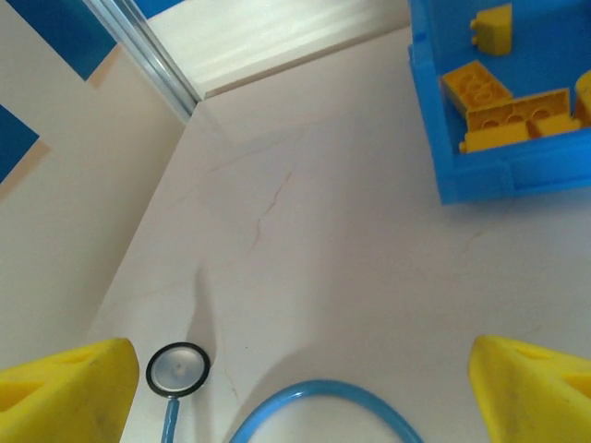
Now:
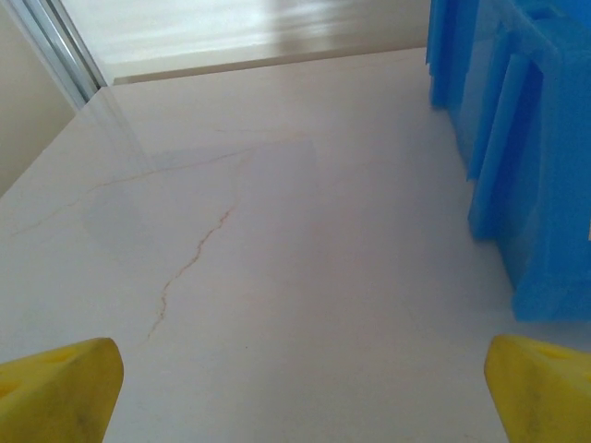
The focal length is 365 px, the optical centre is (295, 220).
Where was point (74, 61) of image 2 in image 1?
[177, 87]
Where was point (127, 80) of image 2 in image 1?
[214, 93]
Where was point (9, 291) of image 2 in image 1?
[174, 237]
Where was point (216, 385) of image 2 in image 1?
[289, 265]
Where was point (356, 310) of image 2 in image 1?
[365, 218]
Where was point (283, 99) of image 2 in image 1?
[323, 86]
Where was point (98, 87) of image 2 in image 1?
[195, 102]
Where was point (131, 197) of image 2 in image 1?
[230, 174]
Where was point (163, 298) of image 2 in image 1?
[257, 228]
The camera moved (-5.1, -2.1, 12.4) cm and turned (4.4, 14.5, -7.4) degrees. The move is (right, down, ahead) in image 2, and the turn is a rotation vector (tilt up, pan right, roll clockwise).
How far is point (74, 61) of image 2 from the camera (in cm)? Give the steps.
Match in image 1: (177, 87)
Lens distortion: small
Without the rotation = (177, 87) rotated by (-4.4, -14.5, 7.4) degrees = (88, 83)
Shift in y = 83 − 61 = 22 px
Pixels from centre = 83 − 220 = -137 px
Depth = (focal length × move down − pixels from centre × move ahead) / shift = (365 × (-2.1) − (-137) × 12.4) / 22 = (-766.5 − (-1698.8)) / 22 = 932.3 / 22 = 42.4 cm
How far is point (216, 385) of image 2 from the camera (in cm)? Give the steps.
Match in image 1: (289, 265)
Lens distortion: small
Without the rotation = (289, 265) rotated by (-4.4, -14.5, 7.4) degrees = (186, 289)
Shift in y = 289 − 385 = -96 px
Pixels from centre = 289 − 220 = 69 px
Depth = (focal length × move down − pixels from centre × move ahead) / shift = (365 × (-2.1) − 69 × 12.4) / (-96) = (-766.5 − 855.6) / (-96) = -1622.1 / (-96) = 16.9 cm
